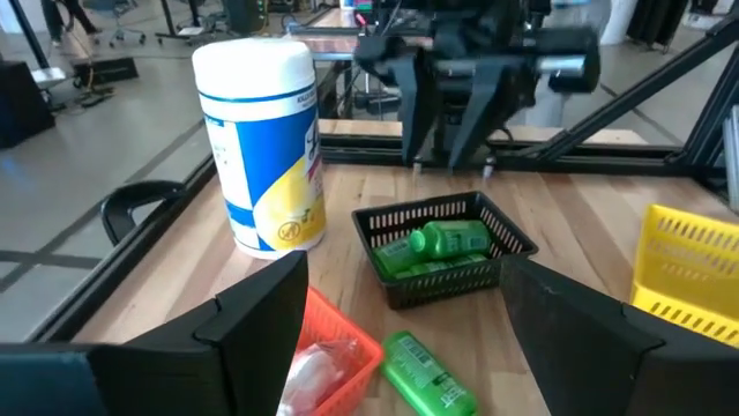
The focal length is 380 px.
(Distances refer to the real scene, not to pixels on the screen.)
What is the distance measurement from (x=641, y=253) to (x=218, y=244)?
44.7cm

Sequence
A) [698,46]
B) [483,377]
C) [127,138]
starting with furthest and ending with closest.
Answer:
[127,138] > [698,46] > [483,377]

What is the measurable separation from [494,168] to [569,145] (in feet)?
0.374

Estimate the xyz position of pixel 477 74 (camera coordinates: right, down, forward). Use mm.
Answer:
(73, -95, 259)

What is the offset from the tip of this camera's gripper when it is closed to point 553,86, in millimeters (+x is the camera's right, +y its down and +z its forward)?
(111, -103, 139)

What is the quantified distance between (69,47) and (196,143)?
2549 mm

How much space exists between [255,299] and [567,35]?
24.4cm

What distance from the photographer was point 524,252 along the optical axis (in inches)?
13.80

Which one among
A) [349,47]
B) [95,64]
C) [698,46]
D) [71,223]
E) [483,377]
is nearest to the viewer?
[483,377]

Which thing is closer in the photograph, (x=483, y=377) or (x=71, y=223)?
(x=483, y=377)

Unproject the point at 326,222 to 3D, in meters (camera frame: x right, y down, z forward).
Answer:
(-0.056, 0.013, 0.455)

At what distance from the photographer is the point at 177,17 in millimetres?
5171

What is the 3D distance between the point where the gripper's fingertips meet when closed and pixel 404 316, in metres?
0.261

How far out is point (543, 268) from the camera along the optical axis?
9.4 cm

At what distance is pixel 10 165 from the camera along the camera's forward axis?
8.415ft

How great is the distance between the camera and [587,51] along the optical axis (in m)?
0.220

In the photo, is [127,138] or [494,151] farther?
[127,138]

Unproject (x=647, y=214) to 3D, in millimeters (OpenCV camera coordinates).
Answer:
(293, 3, 395)

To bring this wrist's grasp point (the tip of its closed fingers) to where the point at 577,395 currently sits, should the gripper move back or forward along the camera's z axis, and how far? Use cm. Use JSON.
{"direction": "back", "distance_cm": 3.6}

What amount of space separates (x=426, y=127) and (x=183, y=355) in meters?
0.280

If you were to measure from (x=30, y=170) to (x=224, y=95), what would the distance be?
309.9 cm

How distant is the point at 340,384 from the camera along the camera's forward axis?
0.844 feet

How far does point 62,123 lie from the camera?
10.518ft

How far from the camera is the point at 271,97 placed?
320 mm

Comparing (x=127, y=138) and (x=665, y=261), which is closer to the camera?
(x=665, y=261)

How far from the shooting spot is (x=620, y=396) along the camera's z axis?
2.48 inches

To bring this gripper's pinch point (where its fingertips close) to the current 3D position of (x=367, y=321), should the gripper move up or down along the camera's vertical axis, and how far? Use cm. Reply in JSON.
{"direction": "down", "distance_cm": 8.4}
